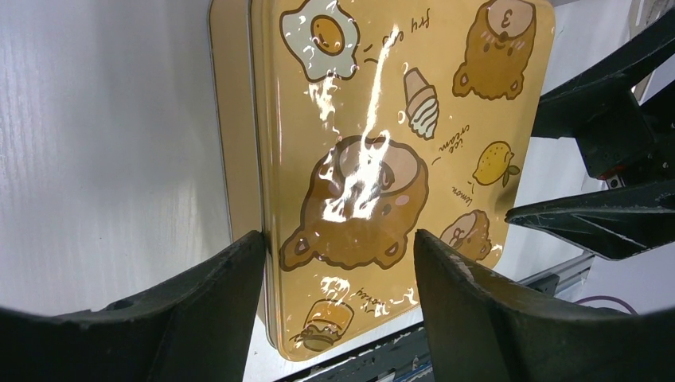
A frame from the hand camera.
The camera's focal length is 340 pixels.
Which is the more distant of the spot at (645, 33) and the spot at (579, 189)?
The spot at (579, 189)
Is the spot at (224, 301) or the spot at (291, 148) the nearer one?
The spot at (224, 301)
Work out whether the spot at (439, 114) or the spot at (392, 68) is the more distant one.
The spot at (439, 114)
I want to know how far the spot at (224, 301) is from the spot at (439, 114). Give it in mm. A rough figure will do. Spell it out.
One hundred thirty-two millimetres
